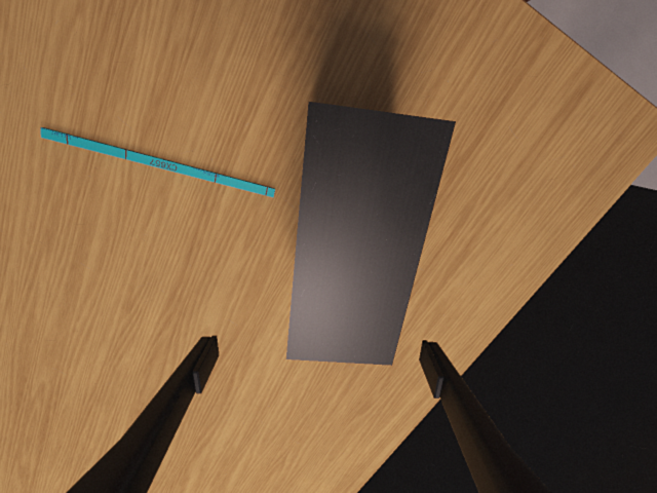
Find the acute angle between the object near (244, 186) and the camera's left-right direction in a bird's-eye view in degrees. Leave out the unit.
16
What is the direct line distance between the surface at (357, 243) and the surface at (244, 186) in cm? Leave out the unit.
15.9
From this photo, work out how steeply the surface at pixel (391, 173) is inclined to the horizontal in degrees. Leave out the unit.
0
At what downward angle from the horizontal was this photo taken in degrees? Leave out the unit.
67
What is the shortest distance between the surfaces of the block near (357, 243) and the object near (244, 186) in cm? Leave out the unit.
2.6
